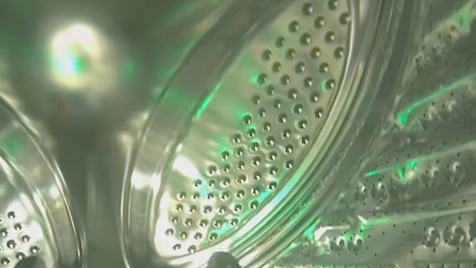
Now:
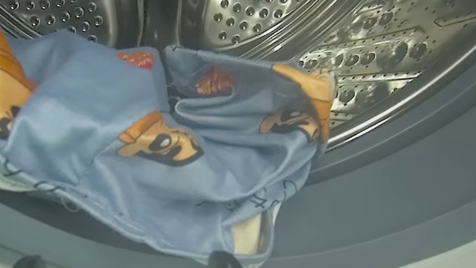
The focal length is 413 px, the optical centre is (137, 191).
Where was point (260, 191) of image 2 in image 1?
out of view
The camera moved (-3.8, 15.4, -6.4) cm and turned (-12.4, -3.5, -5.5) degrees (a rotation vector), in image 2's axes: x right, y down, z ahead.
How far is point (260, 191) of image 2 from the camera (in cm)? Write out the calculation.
In image 1: out of view, so can't triangulate
Estimated depth ≈ 16.1 cm
